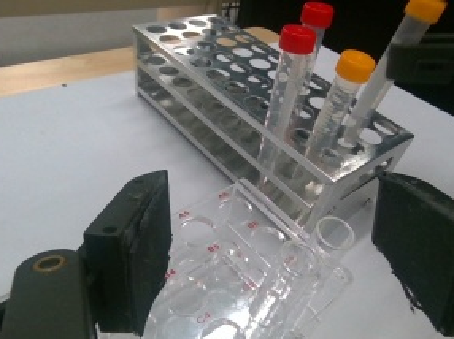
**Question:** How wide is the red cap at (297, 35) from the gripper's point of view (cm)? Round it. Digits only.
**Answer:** 2

